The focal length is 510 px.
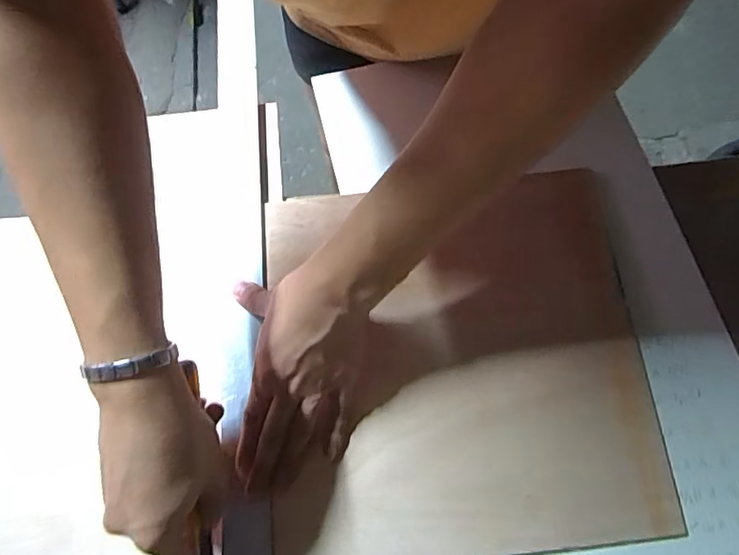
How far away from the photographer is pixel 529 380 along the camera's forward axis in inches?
16.28

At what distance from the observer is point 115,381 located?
29.5cm

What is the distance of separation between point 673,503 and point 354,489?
246 mm

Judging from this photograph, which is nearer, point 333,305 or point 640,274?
point 333,305

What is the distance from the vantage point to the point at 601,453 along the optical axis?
39.4 centimetres

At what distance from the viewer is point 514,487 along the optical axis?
392 mm

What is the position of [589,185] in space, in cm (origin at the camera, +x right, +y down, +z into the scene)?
(20.5, -8.6, 46.2)

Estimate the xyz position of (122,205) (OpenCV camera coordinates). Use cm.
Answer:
(-14.1, -4.2, 29.3)

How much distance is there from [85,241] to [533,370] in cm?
33.5

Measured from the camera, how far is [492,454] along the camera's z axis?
401 millimetres

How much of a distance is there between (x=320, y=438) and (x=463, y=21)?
0.33 meters

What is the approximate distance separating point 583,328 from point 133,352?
0.34 m

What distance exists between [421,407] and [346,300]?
0.13 metres

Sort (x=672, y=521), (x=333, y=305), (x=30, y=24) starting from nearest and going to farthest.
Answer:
(x=30, y=24) < (x=333, y=305) < (x=672, y=521)

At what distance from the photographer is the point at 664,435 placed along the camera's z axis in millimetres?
405

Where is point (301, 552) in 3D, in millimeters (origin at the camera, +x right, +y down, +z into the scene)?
(-50, 205, 386)

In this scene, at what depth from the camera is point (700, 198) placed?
0.46 meters

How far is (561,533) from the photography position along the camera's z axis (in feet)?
1.24

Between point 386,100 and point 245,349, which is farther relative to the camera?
point 386,100

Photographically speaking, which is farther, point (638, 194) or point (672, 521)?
point (638, 194)

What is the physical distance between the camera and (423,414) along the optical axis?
413mm

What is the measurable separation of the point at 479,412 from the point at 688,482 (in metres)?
0.17

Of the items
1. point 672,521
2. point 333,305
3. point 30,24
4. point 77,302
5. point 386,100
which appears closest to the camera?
point 30,24
